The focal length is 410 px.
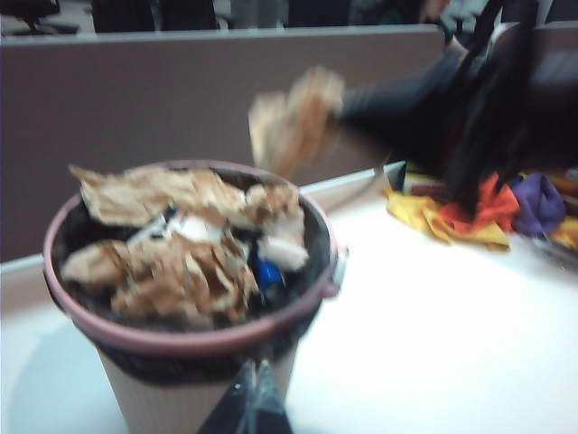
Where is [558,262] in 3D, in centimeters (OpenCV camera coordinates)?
(52.2, 8.9, 82.2)

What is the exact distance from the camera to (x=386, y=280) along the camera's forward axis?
0.73 m

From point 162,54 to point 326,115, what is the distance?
440 millimetres

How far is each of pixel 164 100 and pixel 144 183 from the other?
27.8cm

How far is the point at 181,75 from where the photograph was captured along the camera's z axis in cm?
62.8

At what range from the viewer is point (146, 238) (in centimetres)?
34.1

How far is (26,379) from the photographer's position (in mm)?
521

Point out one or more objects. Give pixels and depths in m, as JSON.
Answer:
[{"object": "can", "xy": [190, 342], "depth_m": 0.278}, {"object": "cloth", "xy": [441, 223], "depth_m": 0.856}]

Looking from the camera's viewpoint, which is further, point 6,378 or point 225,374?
point 6,378

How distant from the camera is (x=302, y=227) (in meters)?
0.42

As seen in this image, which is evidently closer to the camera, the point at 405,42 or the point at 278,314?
the point at 278,314

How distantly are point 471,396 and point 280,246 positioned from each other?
1.221ft

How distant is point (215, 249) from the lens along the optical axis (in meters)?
0.34

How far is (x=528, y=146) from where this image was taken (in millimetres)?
205

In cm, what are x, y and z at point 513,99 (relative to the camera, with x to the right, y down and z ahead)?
(10.6, -5.8, 20.2)

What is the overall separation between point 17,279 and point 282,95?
538mm

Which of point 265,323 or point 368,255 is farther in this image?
point 368,255

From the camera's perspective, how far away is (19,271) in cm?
67.3
